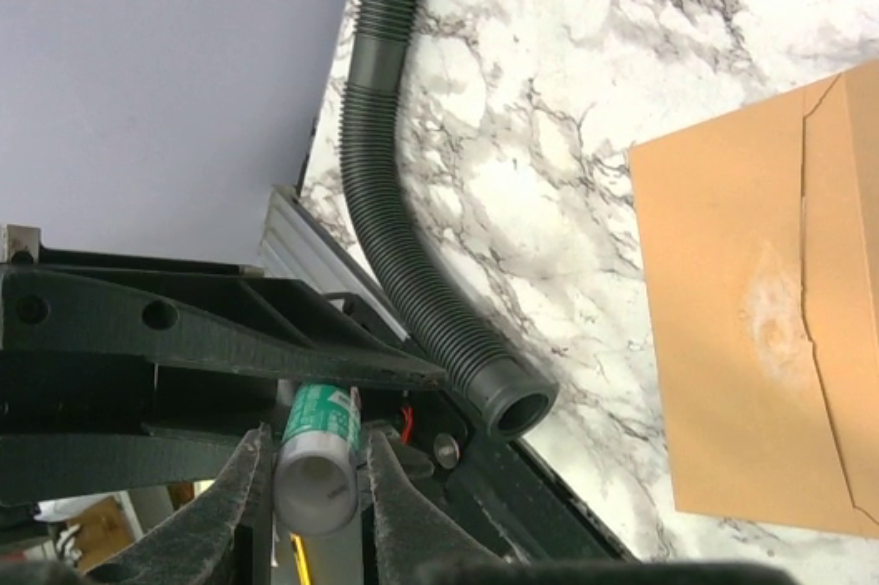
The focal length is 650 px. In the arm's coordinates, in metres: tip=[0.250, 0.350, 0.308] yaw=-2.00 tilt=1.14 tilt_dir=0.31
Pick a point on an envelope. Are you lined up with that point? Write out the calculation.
Envelope: at (755, 200)
Going straight down, the gripper lands at: (326, 440)
Error right in the image ≈ -0.044 m, after correcting for the viewing angle (in raw pixels, the point is right of the landing spot)
Error up in the image ≈ 0.071 m
Image right, in the arm's axes = (cos(yaw), sin(yaw)) = (cos(-2.00), sin(-2.00)) = (-0.416, -0.909)
Image up, in the arm's axes = (-sin(yaw), cos(yaw)) = (0.909, -0.416)
Move = error right × image right + error up × image up = -0.044 × (-0.416, -0.909) + 0.071 × (0.909, -0.416) = (0.083, 0.010) m
Target = tip + move = (0.250, 0.350) + (0.083, 0.010) = (0.333, 0.360) m
Length of the move = √(0.083² + 0.010²) = 0.084 m
Lined up (within 0.02 m)? 0.084 ≥ 0.02, so no
